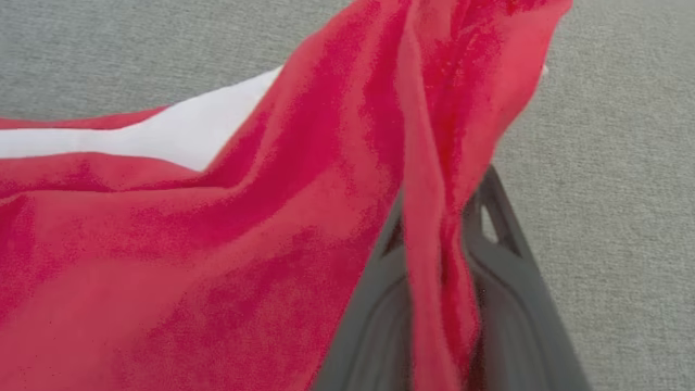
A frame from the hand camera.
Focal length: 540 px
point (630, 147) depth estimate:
0.217 m
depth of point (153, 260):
0.172 m
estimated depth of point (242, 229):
0.172 m
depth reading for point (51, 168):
0.190 m
